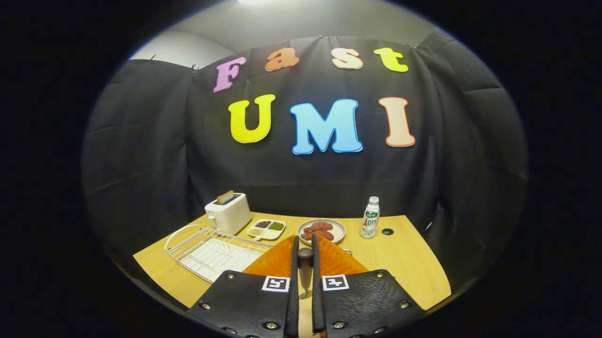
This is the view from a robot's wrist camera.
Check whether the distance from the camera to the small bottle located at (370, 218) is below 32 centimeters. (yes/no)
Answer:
no
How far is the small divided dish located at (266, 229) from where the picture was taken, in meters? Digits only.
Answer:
0.642
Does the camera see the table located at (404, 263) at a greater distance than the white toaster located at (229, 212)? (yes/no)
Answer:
no
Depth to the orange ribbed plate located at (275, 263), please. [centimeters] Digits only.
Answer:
8.8
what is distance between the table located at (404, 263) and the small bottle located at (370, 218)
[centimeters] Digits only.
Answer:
24.1
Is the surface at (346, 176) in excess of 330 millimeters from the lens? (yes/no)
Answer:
yes
